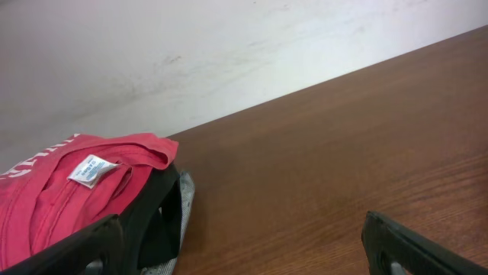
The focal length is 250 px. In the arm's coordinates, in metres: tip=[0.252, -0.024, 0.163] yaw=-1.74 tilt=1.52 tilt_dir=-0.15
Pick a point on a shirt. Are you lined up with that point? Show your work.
Shirt: pixel (62, 190)
Spot straight below the gripper: below the picture
Offset right in the picture ≈ -0.184 m
Offset up in the picture ≈ 0.105 m
Picture right, in the arm's axes = (cos(yaw), sin(yaw)) = (cos(-1.74), sin(-1.74)) = (-0.168, -0.986)
Picture up, in the arm's axes = (-sin(yaw), cos(yaw)) = (0.986, -0.168)
Move = offset right · picture right + offset up · picture up = -0.184 · (-0.168, -0.986) + 0.105 · (0.986, -0.168) = (0.134, 0.164) m
New position = tip + move = (0.252, -0.024) + (0.134, 0.164) = (0.386, 0.140) m
Distance to move = √(0.134² + 0.164²) = 0.212 m
Lined up (within 0.02 m)? 0.212 ≥ 0.02, so no
